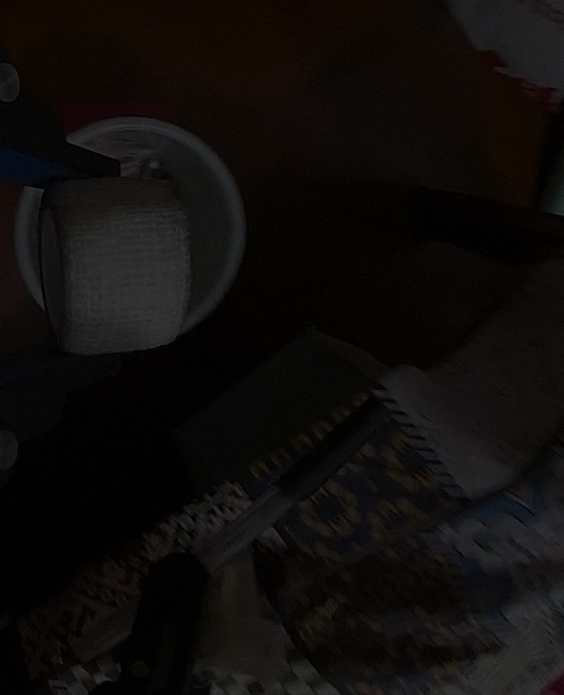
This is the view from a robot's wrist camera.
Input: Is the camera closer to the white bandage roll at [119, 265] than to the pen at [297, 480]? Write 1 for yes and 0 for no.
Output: 1
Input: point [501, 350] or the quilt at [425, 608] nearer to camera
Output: quilt at [425, 608]
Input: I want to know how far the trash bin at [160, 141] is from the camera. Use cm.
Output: 38.5
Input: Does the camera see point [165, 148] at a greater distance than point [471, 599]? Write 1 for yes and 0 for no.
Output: 1
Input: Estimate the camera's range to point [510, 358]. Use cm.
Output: 37.5
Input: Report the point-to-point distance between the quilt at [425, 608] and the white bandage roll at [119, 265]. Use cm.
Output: 32.5
